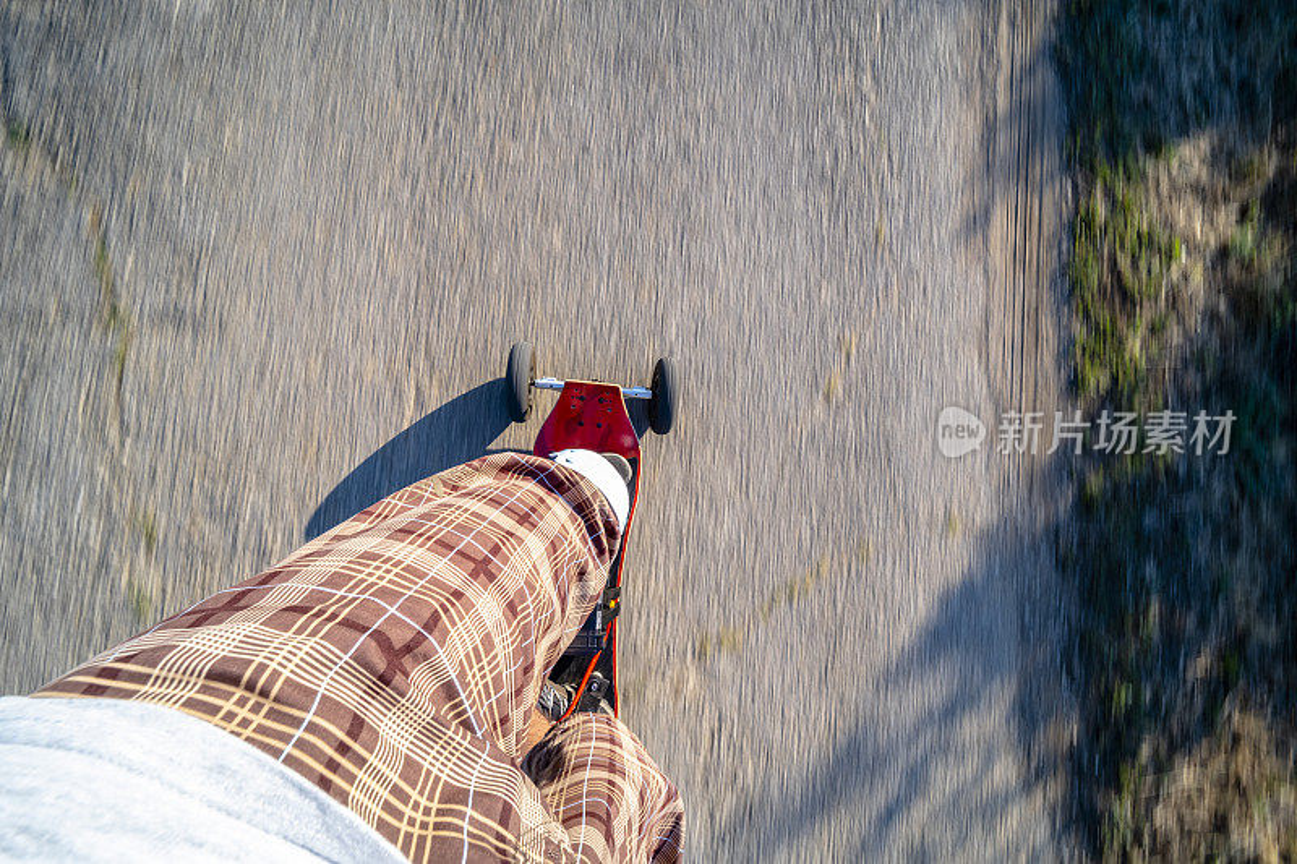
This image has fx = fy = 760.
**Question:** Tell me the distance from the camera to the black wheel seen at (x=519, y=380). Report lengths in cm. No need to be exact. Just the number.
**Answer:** 190

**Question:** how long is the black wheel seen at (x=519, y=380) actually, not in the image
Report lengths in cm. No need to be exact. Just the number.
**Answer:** 20

